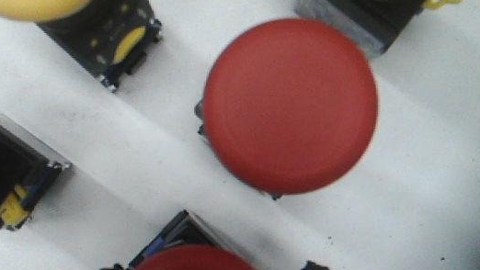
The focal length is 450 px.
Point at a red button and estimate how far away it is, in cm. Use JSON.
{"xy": [290, 95], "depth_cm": 9.8}
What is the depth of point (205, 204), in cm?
17.4
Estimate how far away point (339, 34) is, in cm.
9.9
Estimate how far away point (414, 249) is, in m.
0.173
